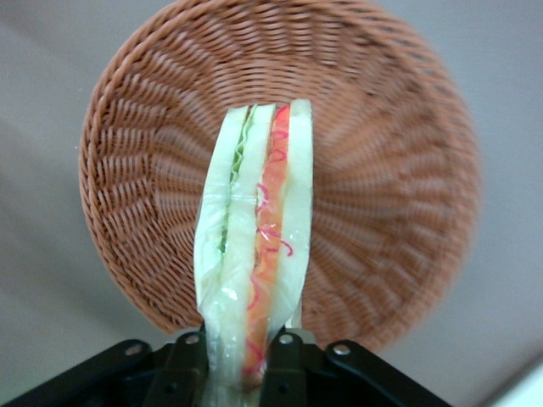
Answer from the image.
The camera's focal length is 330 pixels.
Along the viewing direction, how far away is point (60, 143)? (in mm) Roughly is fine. 311
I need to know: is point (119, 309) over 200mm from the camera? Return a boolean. True
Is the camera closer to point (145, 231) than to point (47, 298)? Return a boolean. True
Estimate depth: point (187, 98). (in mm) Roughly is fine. 270
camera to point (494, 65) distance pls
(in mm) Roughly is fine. 242
